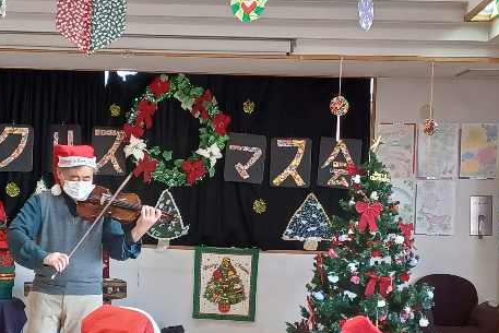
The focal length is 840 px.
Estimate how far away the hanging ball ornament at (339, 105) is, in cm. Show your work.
Opposite edges: (339, 95), (339, 116)
Actual size ~ 16.1 cm
Size in the image = 116 - 95 = 21 px
Depth = focal length * actual size / size in the image = 840 * 16.1 / 21 = 644.0 cm
